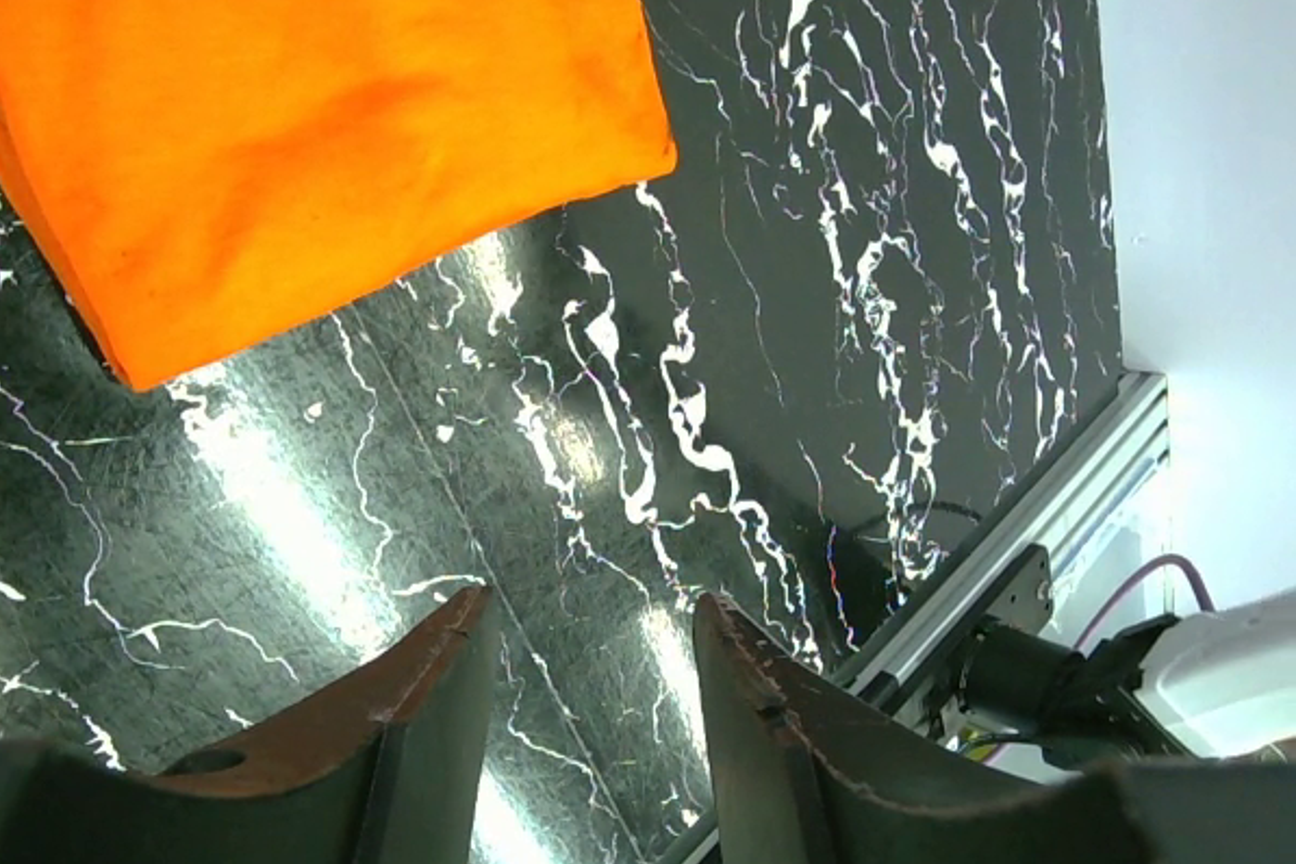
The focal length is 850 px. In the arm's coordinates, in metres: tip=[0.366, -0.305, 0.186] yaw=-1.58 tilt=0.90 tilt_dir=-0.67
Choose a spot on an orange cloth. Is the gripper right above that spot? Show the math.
Orange cloth: pixel (226, 150)
Spot straight below the gripper: (287, 470)
Gap right in the image ≈ -0.020 m
Gap up in the image ≈ 0.094 m
Image right, in the arm's axes = (cos(yaw), sin(yaw)) = (cos(-1.58), sin(-1.58)) = (-0.009, -1.000)
Image up, in the arm's axes = (-sin(yaw), cos(yaw)) = (1.000, -0.009)
Move = gap right × image right + gap up × image up = -0.020 × (-0.009, -1.000) + 0.094 × (1.000, -0.009) = (0.094, 0.019) m
Target = tip + move = (0.366, -0.305) + (0.094, 0.019) = (0.460, -0.286) m
Length of the move = √(0.094² + 0.019²) = 0.096 m
Lined up (within 0.02 m)? 0.096 ≥ 0.02, so no
